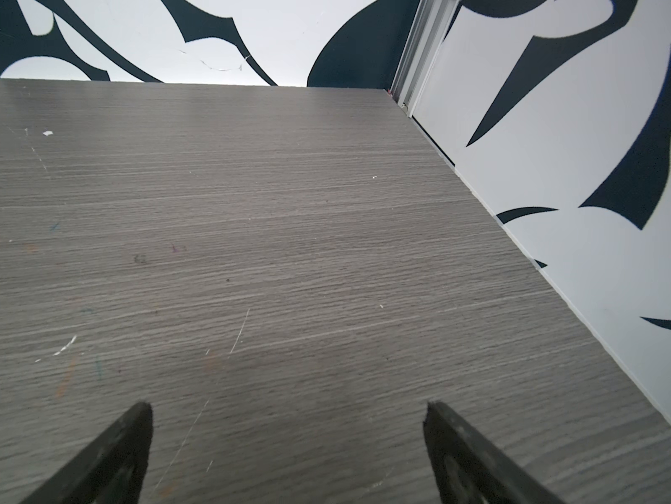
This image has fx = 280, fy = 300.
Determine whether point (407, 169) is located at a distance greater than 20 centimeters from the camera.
yep
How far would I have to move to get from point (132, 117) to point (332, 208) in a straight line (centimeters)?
Around 23.3 centimeters.
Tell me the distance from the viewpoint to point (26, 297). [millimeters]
It's 139 millimeters away.
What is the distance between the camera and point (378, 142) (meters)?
About 0.338 meters.
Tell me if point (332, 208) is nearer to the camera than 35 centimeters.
yep
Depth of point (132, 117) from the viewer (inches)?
10.6 inches or so.
